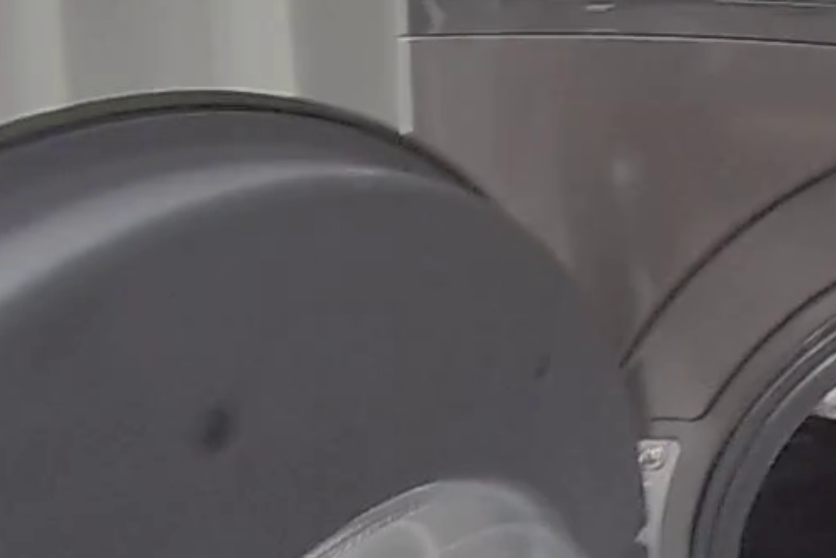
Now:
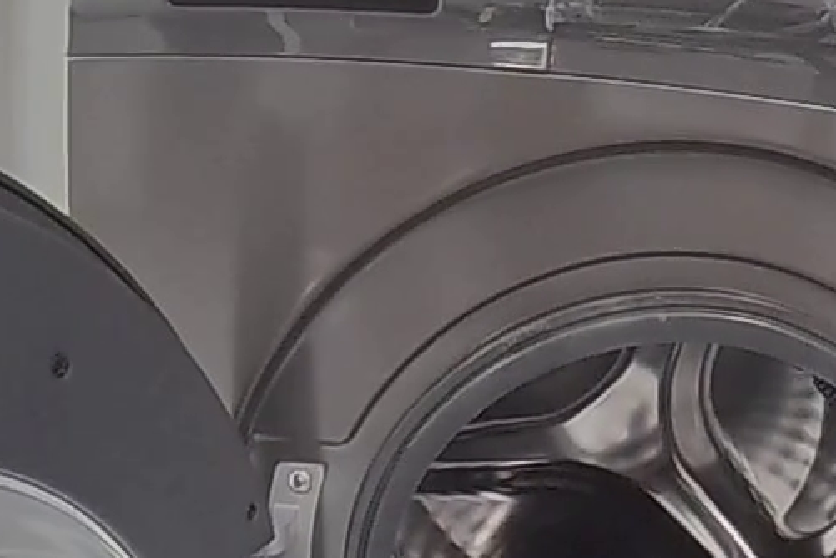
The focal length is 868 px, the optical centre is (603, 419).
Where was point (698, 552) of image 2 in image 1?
out of view
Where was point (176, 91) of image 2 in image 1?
[536, 71]
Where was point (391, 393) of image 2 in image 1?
[752, 366]
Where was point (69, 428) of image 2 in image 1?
[540, 430]
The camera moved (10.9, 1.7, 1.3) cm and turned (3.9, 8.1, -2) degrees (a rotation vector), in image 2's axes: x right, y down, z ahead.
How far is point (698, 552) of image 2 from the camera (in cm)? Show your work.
Same point in image 1: out of view, so can't triangulate
Estimated depth ~ 76.8 cm
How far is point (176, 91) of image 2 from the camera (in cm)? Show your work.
Same point in image 1: (536, 71)
Lens distortion: too large to triangulate
Estimated depth ~ 33.2 cm
